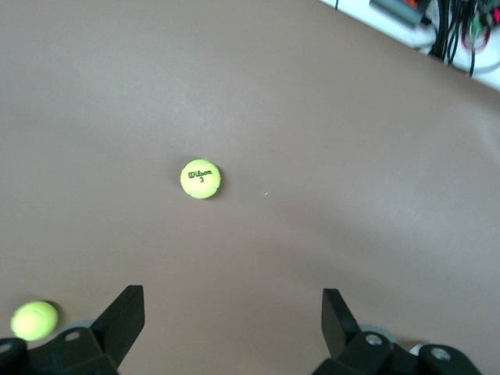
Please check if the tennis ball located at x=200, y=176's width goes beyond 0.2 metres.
No

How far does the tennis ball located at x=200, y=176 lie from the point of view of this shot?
Roughly 0.513 metres

